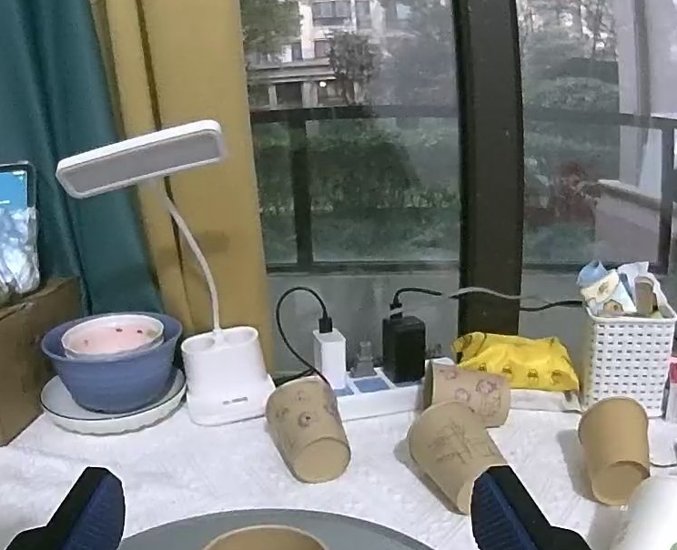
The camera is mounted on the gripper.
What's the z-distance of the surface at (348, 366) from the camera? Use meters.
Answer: 0.654
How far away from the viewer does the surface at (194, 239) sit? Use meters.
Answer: 0.606
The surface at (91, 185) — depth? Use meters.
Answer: 0.463
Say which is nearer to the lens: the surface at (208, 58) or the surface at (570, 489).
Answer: surface at (570, 489)
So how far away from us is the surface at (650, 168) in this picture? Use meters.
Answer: 0.758
